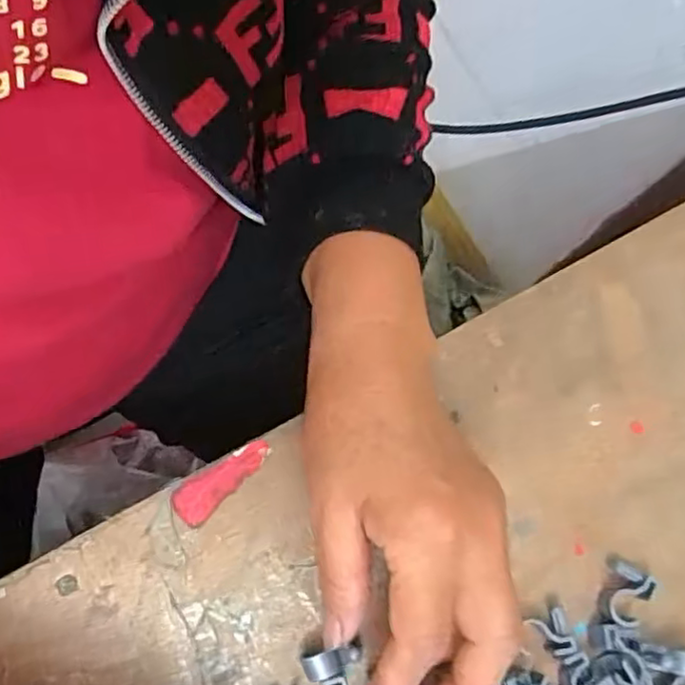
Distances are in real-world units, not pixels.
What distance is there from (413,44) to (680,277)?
0.169 metres

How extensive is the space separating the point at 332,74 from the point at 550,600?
0.253 metres

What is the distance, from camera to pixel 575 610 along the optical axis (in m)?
0.286

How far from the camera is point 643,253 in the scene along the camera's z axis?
341mm

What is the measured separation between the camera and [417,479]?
227 mm

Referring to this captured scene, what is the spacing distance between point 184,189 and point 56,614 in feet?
0.616

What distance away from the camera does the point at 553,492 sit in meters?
0.302

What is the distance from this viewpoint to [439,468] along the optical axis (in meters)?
0.231

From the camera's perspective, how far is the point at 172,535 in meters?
0.262

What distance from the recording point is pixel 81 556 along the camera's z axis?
0.252 m

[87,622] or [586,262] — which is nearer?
[87,622]

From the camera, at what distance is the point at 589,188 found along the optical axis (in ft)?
2.603

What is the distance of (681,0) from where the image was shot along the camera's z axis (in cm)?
59.0

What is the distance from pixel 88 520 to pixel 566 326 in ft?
1.609

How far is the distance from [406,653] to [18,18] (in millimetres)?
237

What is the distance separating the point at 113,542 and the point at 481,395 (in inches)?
7.02

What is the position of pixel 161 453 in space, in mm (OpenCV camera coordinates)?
(-207, 127, 683)

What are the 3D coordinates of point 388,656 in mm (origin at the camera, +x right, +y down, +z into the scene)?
(15, 114, 224)

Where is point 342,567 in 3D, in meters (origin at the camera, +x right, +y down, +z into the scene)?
(-0.002, 0.088, 0.240)
